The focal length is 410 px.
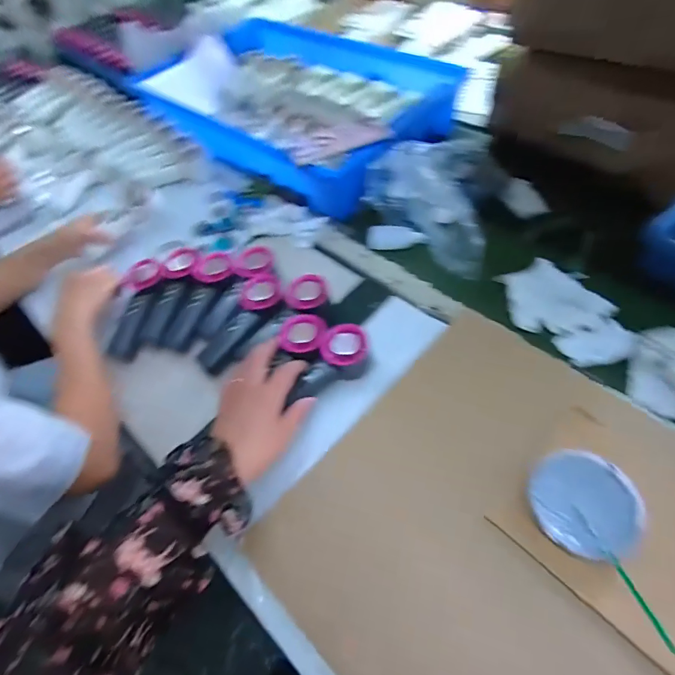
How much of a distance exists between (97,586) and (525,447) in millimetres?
468

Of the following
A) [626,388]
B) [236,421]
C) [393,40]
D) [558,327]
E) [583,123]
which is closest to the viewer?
[236,421]

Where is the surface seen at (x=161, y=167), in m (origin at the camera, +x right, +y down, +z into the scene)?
(-0.346, -0.335, 0.814)

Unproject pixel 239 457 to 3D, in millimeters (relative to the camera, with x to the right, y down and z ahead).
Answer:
(-97, 118, 406)

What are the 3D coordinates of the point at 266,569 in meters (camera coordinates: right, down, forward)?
(-0.086, 0.283, 0.502)

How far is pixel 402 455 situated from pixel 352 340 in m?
0.177

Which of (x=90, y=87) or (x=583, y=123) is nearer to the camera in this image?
(x=583, y=123)

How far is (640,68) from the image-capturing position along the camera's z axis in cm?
60.9

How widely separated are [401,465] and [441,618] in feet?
0.575

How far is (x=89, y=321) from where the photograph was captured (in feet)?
1.833

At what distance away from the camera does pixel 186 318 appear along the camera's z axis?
0.597 metres

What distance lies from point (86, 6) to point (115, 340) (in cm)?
140.4

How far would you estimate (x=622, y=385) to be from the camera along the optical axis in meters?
0.502

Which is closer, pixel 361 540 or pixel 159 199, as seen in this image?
pixel 361 540

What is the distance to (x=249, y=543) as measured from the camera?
50.4 centimetres

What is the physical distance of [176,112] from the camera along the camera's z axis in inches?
34.14

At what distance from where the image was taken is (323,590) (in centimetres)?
50.7

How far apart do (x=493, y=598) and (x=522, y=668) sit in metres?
0.063

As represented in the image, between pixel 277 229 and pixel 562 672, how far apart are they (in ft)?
2.258

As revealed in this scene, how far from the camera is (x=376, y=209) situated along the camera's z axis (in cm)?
70.5

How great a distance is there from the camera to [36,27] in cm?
129.2

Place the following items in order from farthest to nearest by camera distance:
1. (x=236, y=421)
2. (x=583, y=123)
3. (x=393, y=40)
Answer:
(x=393, y=40) > (x=583, y=123) > (x=236, y=421)

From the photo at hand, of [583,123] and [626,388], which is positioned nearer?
[626,388]
